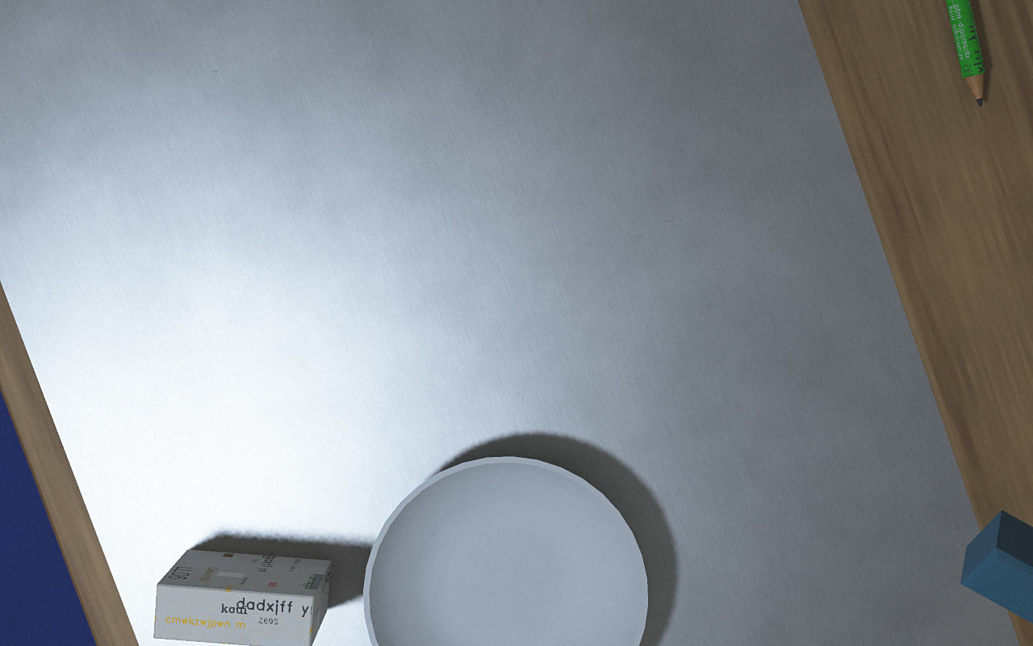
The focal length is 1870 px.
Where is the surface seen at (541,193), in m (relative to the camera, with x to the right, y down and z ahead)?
(0.013, -0.066, 0.949)

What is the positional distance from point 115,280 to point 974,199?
43.9 cm

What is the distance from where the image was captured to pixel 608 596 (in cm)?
95.1

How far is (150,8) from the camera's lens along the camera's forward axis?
94.2 centimetres

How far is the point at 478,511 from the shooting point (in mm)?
956

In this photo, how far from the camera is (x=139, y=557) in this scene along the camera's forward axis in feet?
3.16

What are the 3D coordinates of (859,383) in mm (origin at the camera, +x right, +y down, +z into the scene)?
(176, 31, 957)

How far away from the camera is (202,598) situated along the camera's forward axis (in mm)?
879

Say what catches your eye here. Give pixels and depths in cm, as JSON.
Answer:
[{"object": "bowl", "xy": [505, 563], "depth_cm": 96.0}]

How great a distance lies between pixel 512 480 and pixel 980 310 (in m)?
0.26

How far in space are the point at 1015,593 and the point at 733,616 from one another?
270mm

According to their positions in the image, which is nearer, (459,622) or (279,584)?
(279,584)

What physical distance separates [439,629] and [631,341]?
17.8 centimetres

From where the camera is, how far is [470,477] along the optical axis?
93.6 cm

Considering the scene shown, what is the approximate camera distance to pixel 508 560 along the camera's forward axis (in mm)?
959

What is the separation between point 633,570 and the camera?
0.93 metres

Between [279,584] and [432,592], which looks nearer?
[279,584]

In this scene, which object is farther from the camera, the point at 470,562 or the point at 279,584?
the point at 470,562
